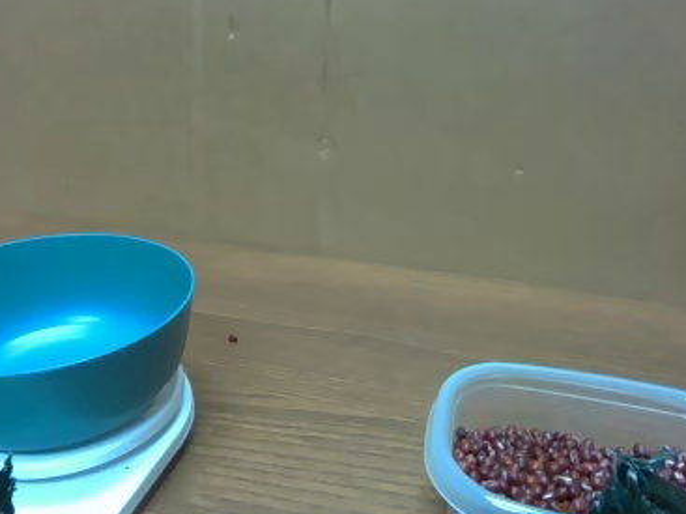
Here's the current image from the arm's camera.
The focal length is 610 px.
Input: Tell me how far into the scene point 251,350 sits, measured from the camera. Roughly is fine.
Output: Its depth is about 47 centimeters.
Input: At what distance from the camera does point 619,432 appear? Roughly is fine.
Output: It's roughly 33 centimeters from the lens.
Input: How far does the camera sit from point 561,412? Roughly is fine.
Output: The depth is 34 centimeters.
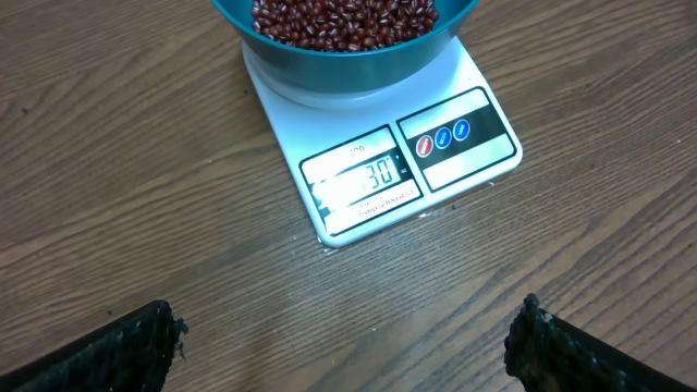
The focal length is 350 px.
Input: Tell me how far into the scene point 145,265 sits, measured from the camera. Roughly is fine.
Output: Its depth is about 24 centimeters.
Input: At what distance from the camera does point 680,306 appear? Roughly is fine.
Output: It's roughly 23 centimeters from the lens.
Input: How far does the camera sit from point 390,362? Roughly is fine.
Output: The depth is 22 centimeters.
